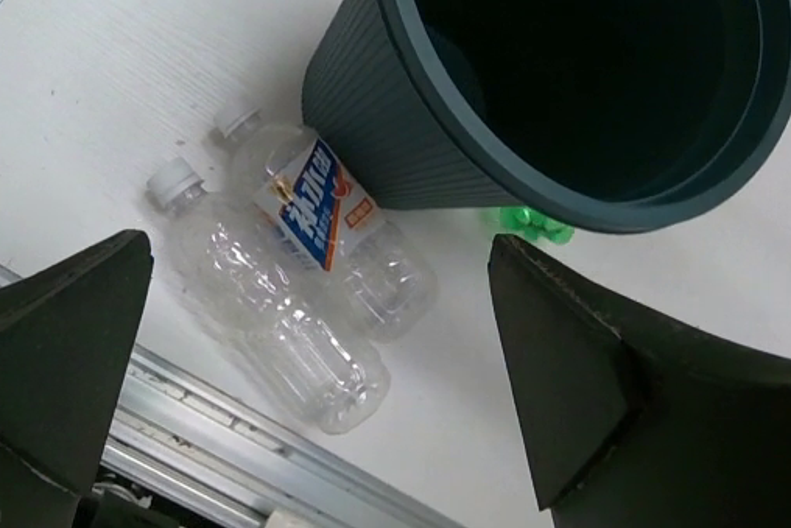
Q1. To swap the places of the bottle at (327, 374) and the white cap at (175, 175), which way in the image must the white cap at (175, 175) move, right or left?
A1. right

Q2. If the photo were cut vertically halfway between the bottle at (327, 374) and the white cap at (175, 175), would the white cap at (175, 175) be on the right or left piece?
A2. left

